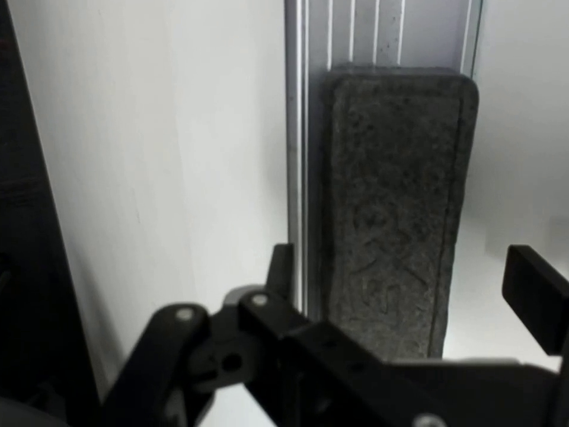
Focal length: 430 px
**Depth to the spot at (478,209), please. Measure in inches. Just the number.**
7.2

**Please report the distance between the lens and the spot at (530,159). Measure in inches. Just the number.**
6.4

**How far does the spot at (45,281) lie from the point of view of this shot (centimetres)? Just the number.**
108.8

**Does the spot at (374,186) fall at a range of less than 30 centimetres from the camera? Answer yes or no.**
yes

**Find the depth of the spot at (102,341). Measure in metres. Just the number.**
0.982

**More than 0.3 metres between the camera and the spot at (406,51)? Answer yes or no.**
no

